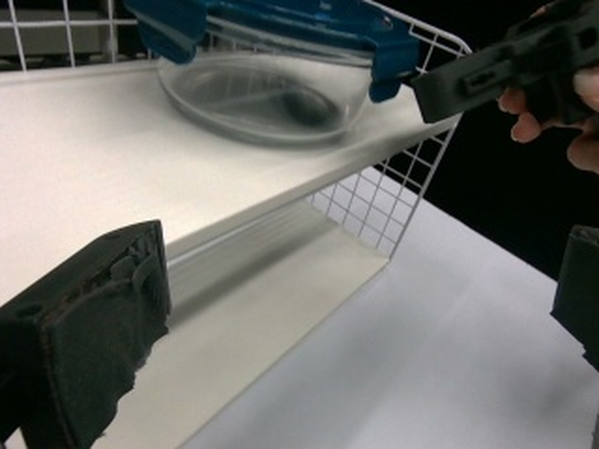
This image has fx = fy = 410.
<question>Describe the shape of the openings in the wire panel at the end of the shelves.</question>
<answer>The openings are small and four-sided, forming a grid.</answer>
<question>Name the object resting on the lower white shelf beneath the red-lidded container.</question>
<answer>The lid is blue, and the lower shelf looks empty.</answer>
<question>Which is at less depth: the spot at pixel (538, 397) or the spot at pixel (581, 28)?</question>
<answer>spot at pixel (581, 28)</answer>
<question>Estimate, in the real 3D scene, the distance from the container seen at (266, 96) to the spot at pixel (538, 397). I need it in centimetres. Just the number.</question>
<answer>38</answer>
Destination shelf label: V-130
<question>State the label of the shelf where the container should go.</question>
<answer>V-130</answer>
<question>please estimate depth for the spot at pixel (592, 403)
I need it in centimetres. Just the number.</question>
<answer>39</answer>
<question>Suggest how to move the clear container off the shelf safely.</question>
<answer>Grip it firmly by its sides and keep it level.</answer>
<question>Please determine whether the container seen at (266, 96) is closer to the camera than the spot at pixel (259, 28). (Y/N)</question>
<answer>N</answer>
